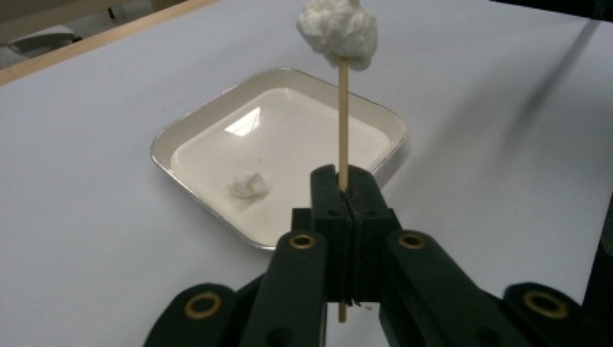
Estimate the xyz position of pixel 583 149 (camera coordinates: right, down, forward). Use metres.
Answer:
(0.209, -0.018, 0.235)

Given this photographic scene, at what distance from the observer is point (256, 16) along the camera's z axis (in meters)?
0.42

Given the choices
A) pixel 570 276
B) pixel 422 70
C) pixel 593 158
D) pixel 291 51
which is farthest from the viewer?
pixel 291 51

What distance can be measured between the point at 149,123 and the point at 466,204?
26.1cm

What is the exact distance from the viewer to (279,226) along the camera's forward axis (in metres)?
0.20

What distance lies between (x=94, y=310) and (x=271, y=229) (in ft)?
0.34

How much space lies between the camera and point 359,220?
7.9cm

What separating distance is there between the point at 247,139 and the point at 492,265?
0.621ft

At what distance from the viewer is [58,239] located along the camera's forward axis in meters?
0.20

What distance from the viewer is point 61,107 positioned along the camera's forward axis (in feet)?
0.97

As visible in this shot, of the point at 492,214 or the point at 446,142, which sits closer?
the point at 492,214

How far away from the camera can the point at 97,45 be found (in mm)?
420

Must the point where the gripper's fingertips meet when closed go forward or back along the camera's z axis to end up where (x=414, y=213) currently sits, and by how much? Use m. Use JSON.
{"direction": "forward", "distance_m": 0.090}

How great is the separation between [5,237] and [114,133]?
0.345ft

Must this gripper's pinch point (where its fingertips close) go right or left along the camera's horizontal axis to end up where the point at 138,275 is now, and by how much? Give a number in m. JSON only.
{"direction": "left", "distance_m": 0.108}

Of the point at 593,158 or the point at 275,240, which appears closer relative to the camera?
the point at 275,240

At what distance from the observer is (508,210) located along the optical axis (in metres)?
0.20

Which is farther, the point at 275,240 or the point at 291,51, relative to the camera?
the point at 291,51

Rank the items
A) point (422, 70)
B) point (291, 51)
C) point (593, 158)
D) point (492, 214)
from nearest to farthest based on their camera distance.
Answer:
point (492, 214) → point (593, 158) → point (422, 70) → point (291, 51)

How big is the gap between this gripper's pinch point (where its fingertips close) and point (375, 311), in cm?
8.6

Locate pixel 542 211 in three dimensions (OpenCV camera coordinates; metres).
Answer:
(0.152, 0.024, 0.200)

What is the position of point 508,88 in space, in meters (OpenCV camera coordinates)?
(0.187, -0.079, 0.289)

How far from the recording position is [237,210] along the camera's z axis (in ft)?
0.68

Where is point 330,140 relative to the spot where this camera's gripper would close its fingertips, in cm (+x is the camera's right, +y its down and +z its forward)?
(0.9, -3.3, 13.6)

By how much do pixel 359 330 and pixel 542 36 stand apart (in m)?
0.39

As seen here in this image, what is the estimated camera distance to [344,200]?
0.297 ft

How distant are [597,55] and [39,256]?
51.1 centimetres
